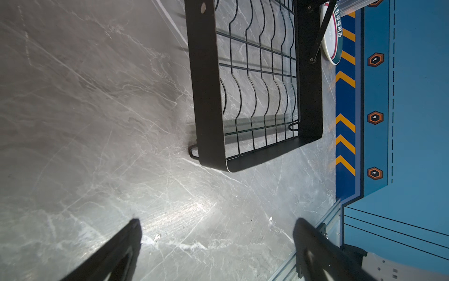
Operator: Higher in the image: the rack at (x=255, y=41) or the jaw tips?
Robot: the rack at (x=255, y=41)
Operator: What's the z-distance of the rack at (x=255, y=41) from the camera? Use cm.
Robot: 29.1
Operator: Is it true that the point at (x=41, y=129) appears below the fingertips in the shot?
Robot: no
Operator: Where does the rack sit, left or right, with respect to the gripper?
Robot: right
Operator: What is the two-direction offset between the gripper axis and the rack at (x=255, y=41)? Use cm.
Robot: 6.6 to the right; 10.6 up
